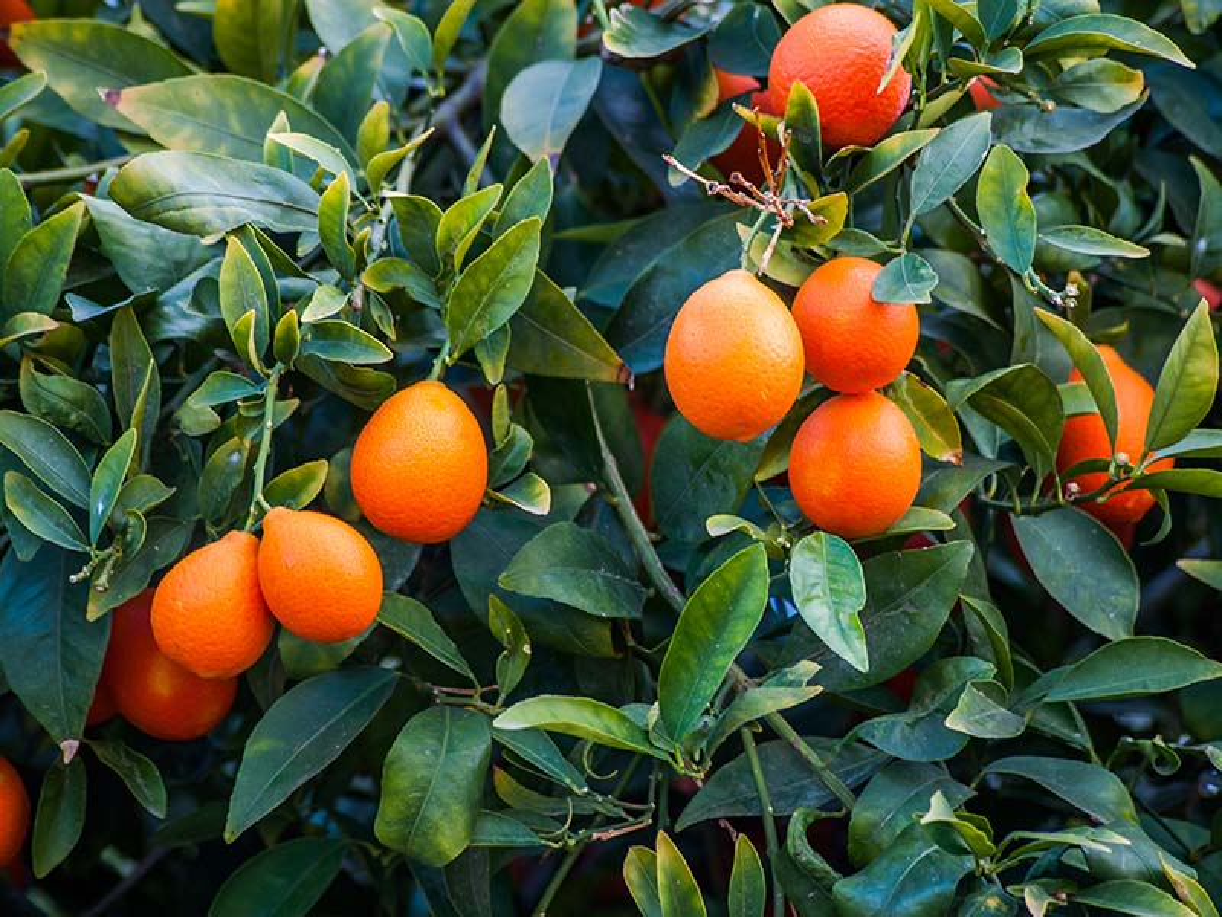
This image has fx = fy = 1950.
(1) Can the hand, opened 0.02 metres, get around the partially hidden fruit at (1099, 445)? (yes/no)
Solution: No.
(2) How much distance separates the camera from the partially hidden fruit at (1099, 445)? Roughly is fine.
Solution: 66 centimetres.
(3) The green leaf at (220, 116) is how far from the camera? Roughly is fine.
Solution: 70 centimetres.
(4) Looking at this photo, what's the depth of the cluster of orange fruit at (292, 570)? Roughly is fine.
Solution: 58 centimetres.
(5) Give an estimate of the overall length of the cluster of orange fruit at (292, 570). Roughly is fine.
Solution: 15 centimetres.
